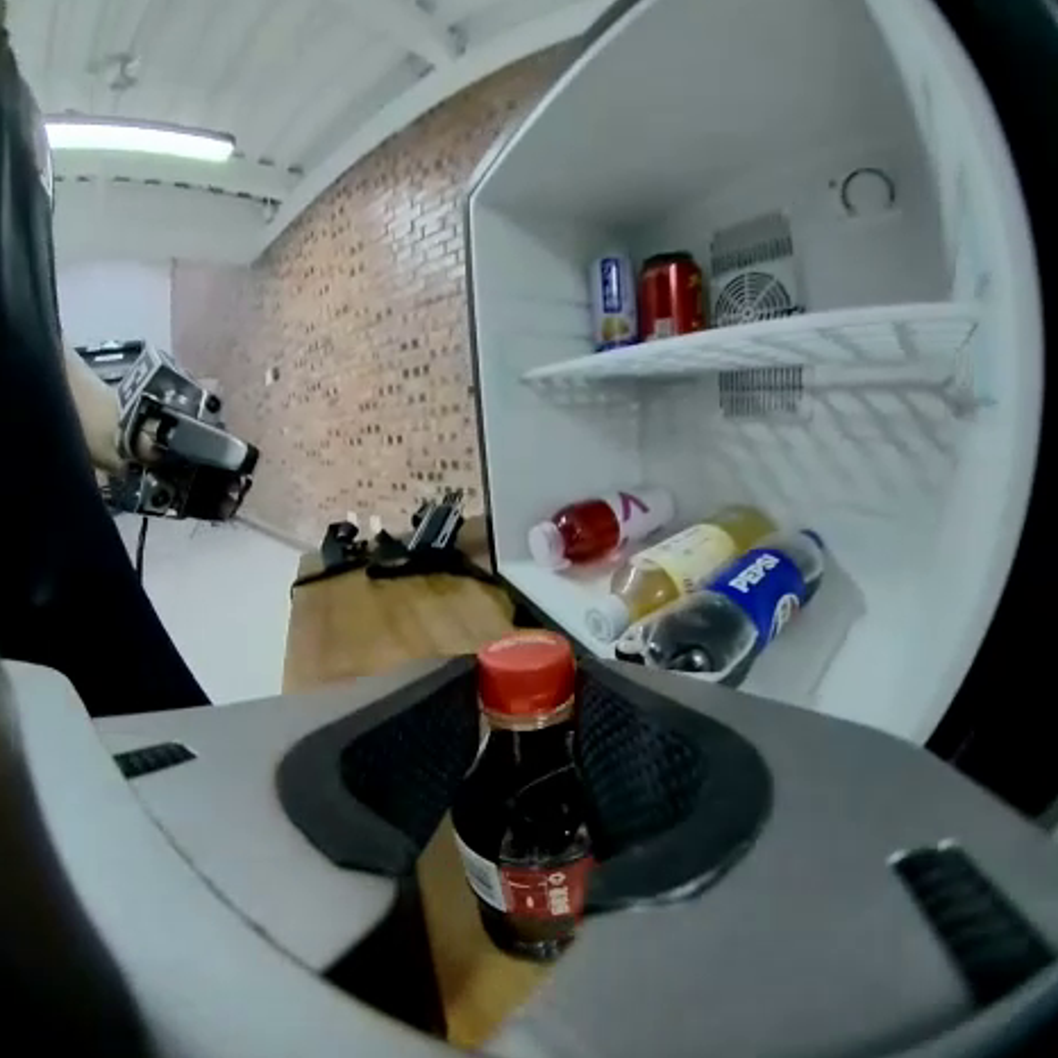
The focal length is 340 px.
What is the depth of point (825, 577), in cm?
24.2
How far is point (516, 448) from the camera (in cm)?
37.0
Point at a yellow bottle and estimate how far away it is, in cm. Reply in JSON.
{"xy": [677, 566], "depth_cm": 23.0}
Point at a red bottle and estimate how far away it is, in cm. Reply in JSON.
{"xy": [591, 530], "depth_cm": 35.1}
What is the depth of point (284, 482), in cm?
240.8
